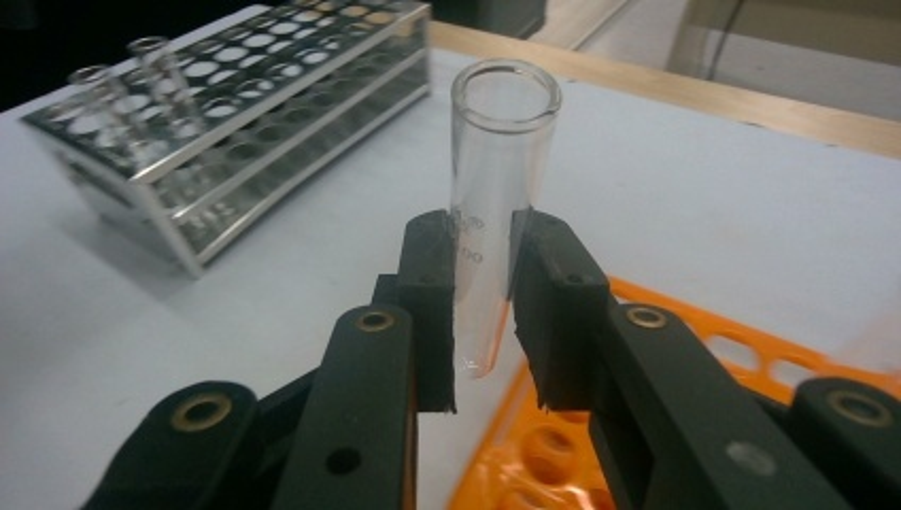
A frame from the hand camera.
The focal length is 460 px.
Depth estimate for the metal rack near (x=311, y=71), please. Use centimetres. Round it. Around 28 cm.
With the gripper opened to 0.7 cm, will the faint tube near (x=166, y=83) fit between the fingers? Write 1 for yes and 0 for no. 0
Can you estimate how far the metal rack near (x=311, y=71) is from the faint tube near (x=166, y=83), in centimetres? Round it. About 8 cm.
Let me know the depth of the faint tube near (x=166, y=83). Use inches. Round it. That's 9 in.
